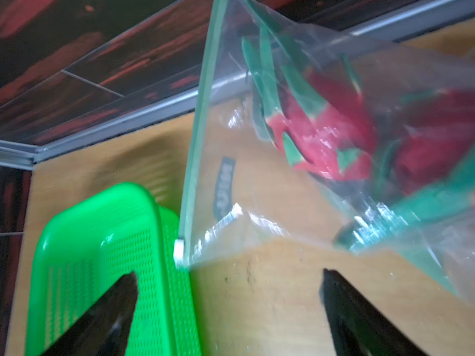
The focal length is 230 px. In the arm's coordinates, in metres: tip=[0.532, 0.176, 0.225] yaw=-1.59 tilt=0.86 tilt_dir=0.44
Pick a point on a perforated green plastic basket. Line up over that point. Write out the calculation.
Perforated green plastic basket: pixel (111, 237)
Where the gripper would land: (303, 246)
Offset right in the image ~ -0.351 m
Offset up in the image ~ 0.001 m
Image right, in the arm's axes = (cos(yaw), sin(yaw)) = (cos(-1.59), sin(-1.59)) = (-0.019, -1.000)
Image up, in the arm's axes = (-sin(yaw), cos(yaw)) = (1.000, -0.019)
Move = offset right * image right + offset up * image up = -0.351 * (-0.019, -1.000) + 0.001 * (1.000, -0.019) = (0.008, 0.351) m
Target = tip + move = (0.532, 0.176) + (0.008, 0.351) = (0.540, 0.527) m
Length of the move = sqrt(0.008**2 + 0.351**2) = 0.351 m
Lined up to begin with (within 0.02 m)? 0.351 >= 0.02, so no
